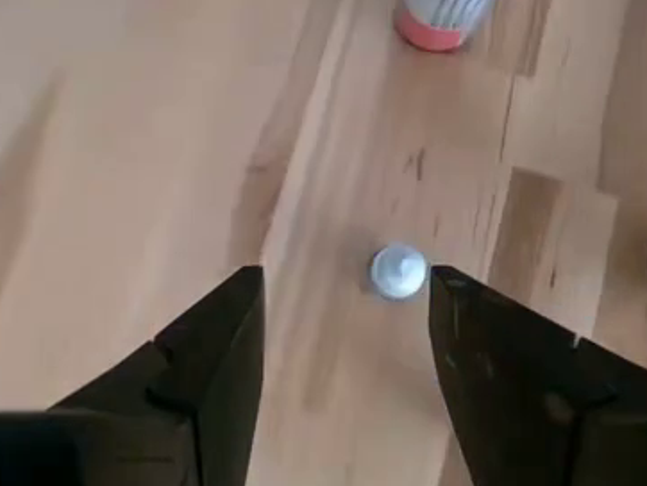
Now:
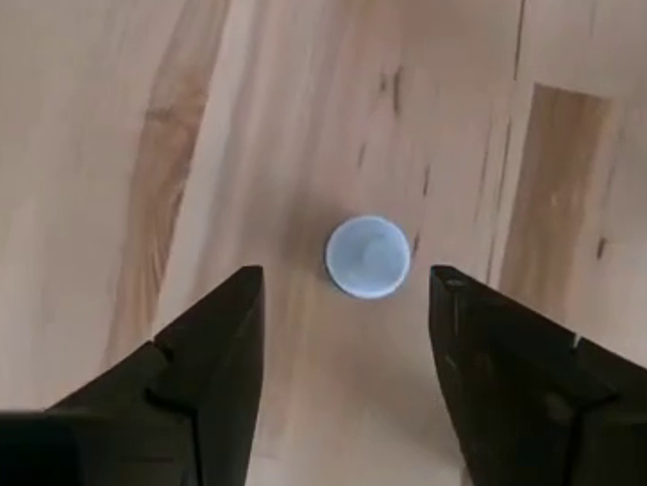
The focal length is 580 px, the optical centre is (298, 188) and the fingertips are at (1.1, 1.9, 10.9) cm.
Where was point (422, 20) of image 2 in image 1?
[440, 118]
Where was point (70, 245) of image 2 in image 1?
[191, 254]
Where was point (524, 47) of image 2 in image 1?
[507, 142]
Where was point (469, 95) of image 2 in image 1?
[468, 171]
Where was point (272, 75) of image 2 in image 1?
[336, 149]
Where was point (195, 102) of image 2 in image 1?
[282, 163]
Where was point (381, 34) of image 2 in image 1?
[412, 126]
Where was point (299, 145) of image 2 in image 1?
[352, 197]
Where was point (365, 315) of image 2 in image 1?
[392, 318]
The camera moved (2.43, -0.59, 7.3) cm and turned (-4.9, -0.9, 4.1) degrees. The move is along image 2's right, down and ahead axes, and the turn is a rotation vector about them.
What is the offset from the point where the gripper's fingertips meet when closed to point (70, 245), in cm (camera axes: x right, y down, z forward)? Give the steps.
Same point in image 1: (191, 254)
Lens distortion: small
With the camera's turn undone = (191, 254) rotated by (4.9, 0.9, -4.1) degrees = (204, 211)
Disparity in x = 204 − 70 = 134 px
Pixels from centre = 204 − 298 = -94 px
Depth = (focal length × move right − pixels from centre × move ahead) / disparity = (580 × 2.43 − (-94) × 7.3) / 134 = (1409.4 − (-686.2)) / 134 = 2095.6 / 134 = 15.6 cm
Right of the camera = (x − centre x) × depth / focal length = (70 − 298) × 15.6 / 580 = -6.1 cm
Down from the camera = (y − centre y) × depth / focal length = (245 − 188) × 15.6 / 580 = 1.5 cm
From the fingertips = (right, down, depth) − fingertips = (-6.1, 1.5, 15.6) − (1.1, 1.9, 10.9) = (-7.2, -0.4, 4.7) cm
Would the fingertips close on that exact spot? no
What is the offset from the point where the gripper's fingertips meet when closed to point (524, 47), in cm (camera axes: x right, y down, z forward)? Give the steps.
Same point in image 1: (507, 142)
Lens distortion: small
With the camera's turn undone = (507, 142) rotated by (4.9, 0.9, -4.1) degrees = (514, 76)
Disparity in y = 76 − 47 = 29 px
Pixels from centre = 76 − 188 = -112 px
Depth = (focal length × move down − pixels from centre × move ahead) / disparity = (580 × (-0.59) − (-112) × 7.3) / 29 = (-342.2 − (-817.6)) / 29 = 475.4 / 29 = 16.4 cm
Right of the camera = (x − centre x) × depth / focal length = (524 − 298) × 16.4 / 580 = 6.4 cm
Down from the camera = (y − centre y) × depth / focal length = (47 − 188) × 16.4 / 580 = -4.0 cm
From the fingertips = (right, down, depth) − fingertips = (6.4, -4.0, 16.4) − (1.1, 1.9, 10.9) = (5.3, -5.9, 5.5) cm
Would the fingertips close on that exact spot? no
